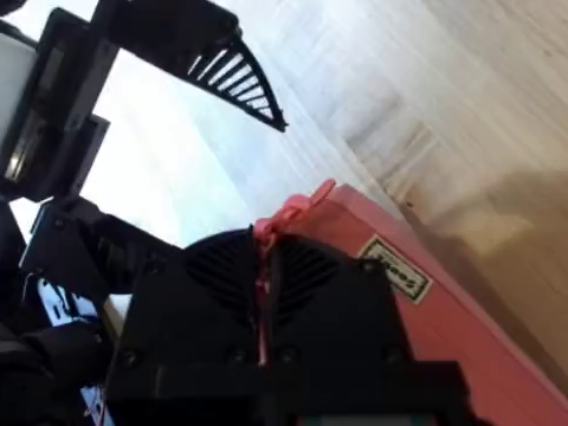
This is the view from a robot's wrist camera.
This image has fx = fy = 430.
**Question:** Does point column 52, row 291 sit beyond the 70 centimeters mark from the camera?
**Answer:** No

**Question:** Can you tell how far point column 43, row 405 is from the camera in centimeters?
**Answer:** 31.9 centimeters

**Question:** Does point column 542, row 275 appear deeper in the image than point column 47, row 333?
**Answer:** No

**Question:** is point column 465, row 82 nearer to camera compared to point column 46, row 178
**Answer:** No

